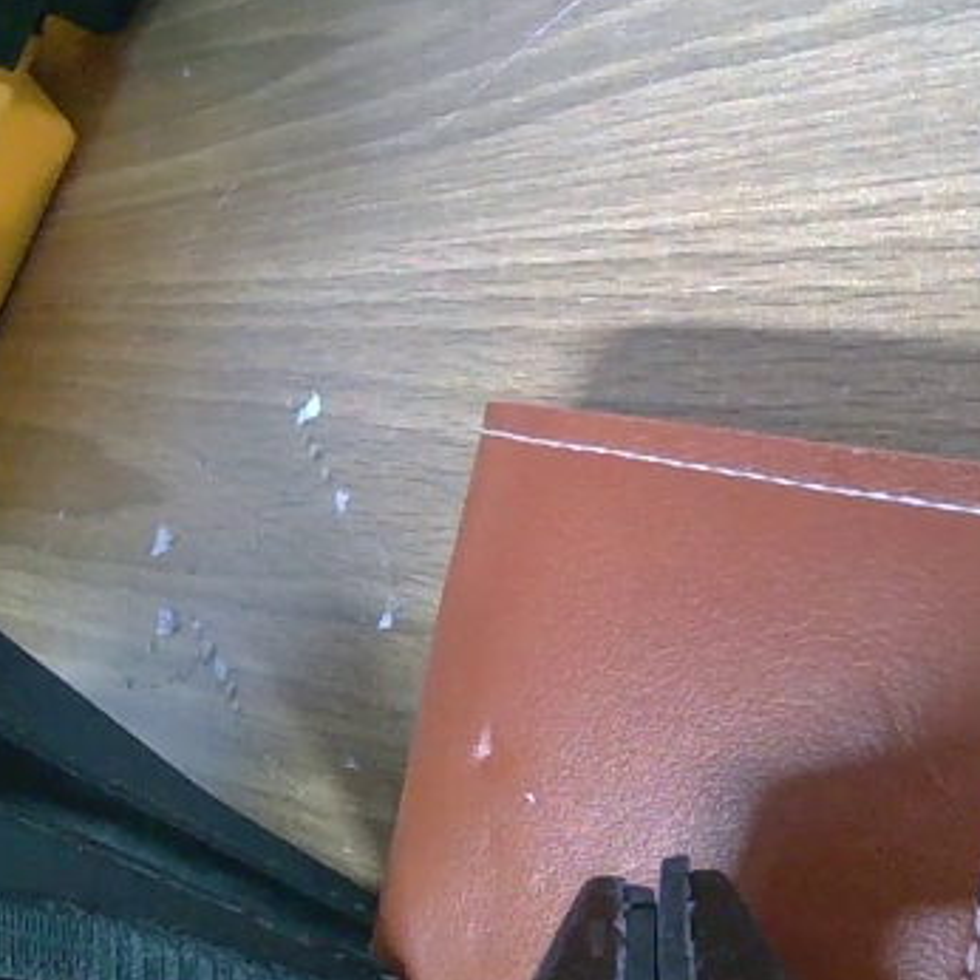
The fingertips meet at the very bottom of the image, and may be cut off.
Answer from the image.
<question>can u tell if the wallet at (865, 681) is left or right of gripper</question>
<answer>right</answer>
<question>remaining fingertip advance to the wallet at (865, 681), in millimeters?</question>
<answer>roughly 12 mm</answer>
